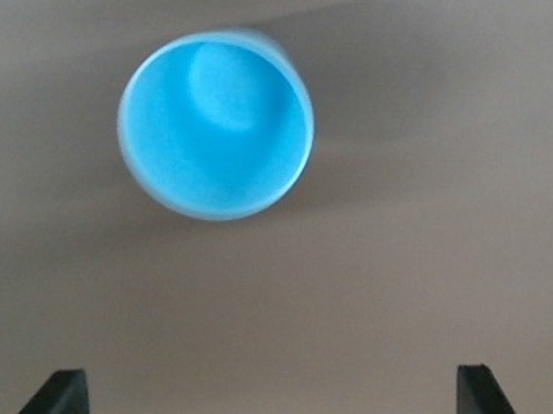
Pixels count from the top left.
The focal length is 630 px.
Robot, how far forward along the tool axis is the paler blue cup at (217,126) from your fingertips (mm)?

182 millimeters

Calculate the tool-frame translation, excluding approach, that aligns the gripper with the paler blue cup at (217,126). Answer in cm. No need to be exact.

4 centimeters to the left, then 5 centimeters up

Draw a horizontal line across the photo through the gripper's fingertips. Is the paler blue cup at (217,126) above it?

yes

